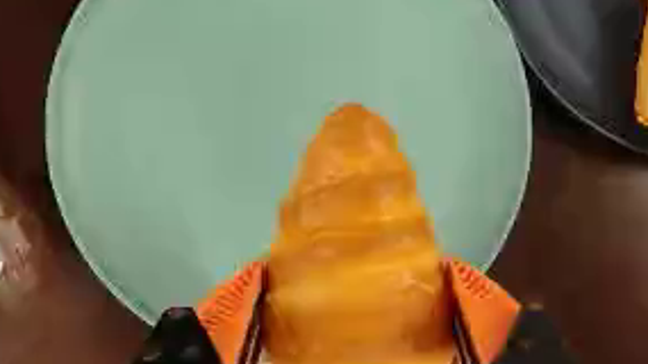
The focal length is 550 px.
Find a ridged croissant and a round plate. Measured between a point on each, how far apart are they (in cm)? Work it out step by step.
Ridged croissant: pixel (360, 331), depth ≈ 16.7 cm
Round plate: pixel (185, 101), depth ≈ 29.5 cm
Difference across the image ≈ 13.2 cm
Depth difference = 29.5 - 16.7 = 12.8 cm
Total distance = √(difference across the image² + depth difference²) = √(13.2² + 12.8²) = 18.4 cm
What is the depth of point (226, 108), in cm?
29.8
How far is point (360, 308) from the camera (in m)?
0.167
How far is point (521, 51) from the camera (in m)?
0.306
